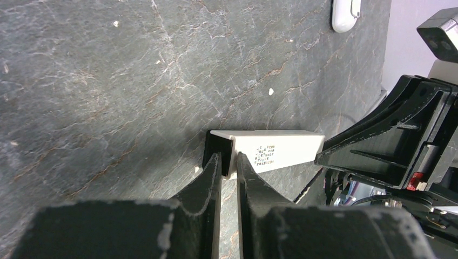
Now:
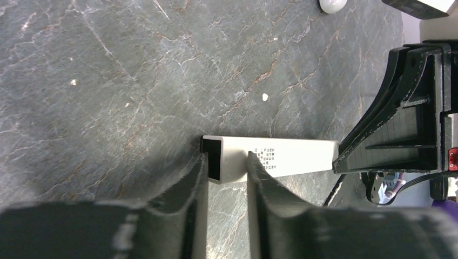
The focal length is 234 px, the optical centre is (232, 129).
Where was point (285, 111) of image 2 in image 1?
[283, 110]
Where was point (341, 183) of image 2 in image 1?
[309, 187]
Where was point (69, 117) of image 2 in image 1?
[104, 58]
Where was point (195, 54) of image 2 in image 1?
[226, 32]
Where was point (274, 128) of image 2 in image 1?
[271, 123]
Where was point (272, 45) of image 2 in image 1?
[287, 46]
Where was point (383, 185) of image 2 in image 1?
[338, 198]
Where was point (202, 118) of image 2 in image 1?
[217, 96]
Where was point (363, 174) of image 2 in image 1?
[327, 183]
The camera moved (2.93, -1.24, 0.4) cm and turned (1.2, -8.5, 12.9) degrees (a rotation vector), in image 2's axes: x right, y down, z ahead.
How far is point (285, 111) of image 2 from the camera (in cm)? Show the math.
Same point in image 1: (283, 110)
Lens distortion: small
Corrected for the turn = (283, 110) rotated by (-1.2, 8.5, -12.9) degrees = (315, 99)
Disparity in x = 315 − 285 = 30 px
Pixels from centre = 315 − 232 = 83 px
Depth = (focal length × move right − pixels from centre × move ahead) ÷ disparity = (234 × 2.93 − 83 × 0.4) ÷ 30 = (685.62 − 33.2) ÷ 30 = 652.42 ÷ 30 = 21.7 cm
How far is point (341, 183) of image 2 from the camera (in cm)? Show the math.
Same point in image 1: (309, 187)
Lens distortion: small
Corrected for the turn = (309, 187) rotated by (-1.2, 8.5, -12.9) degrees = (363, 172)
Disparity in x = 363 − 341 = 22 px
Pixels from centre = 363 − 232 = 131 px
Depth = (focal length × move right − pixels from centre × move ahead) ÷ disparity = (234 × 2.93 − 131 × 0.4) ÷ 22 = (685.62 − 52.4) ÷ 22 = 633.22 ÷ 22 = 28.8 cm
